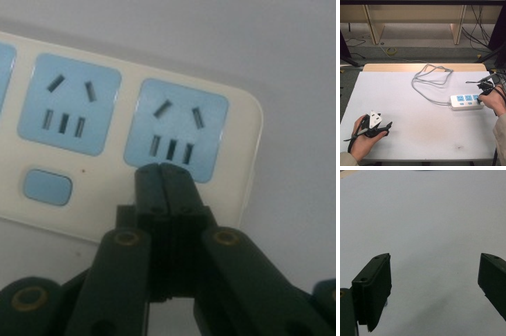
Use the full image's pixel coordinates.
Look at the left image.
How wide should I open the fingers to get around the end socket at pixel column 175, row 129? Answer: about 1.3 in
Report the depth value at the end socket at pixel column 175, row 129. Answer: about 4.5 in
